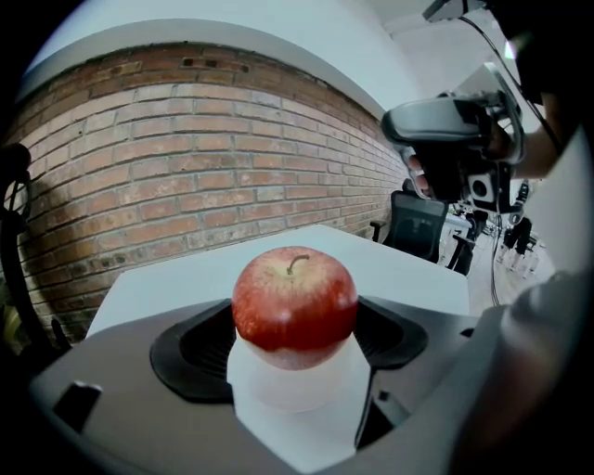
<question>Quick check: how far is point (221, 237) from point (234, 242) in inches? No need to be exact.</question>
<answer>About 2 inches, straight-line.</answer>
<question>Depth of the brick wall at (187, 186) from the viewer in inches? No need to be exact.</question>
<answer>It's about 13 inches away.</answer>
<question>Find an apple and give the pixel.</question>
<answer>(293, 299)</answer>
